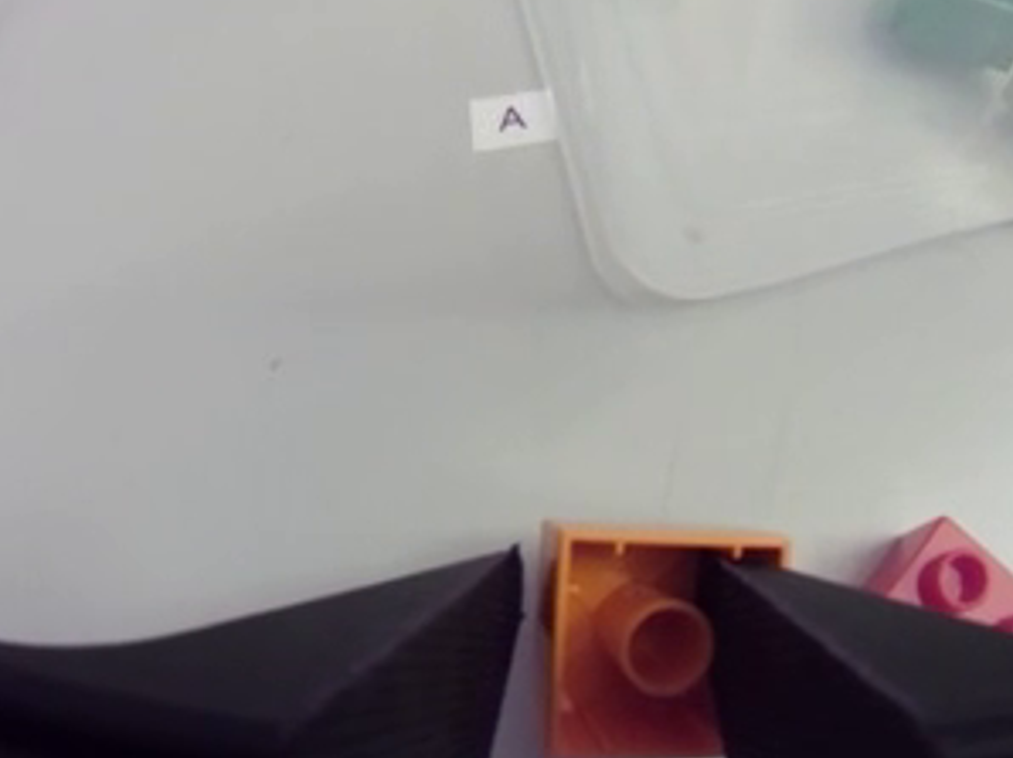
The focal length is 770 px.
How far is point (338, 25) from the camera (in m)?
0.17
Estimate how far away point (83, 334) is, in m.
0.14
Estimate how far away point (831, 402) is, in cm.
13.4
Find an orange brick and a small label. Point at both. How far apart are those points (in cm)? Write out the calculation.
Orange brick: at (647, 657), depth ≈ 9.5 cm
Small label: at (511, 117), depth ≈ 16.0 cm
Gap across the image ≈ 9.5 cm
Depth gap = 16.0 − 9.5 = 6.5 cm
Straight-line distance = √(gap across the image² + depth gap²) = √(9.5² + 6.5²) = 11.5 cm
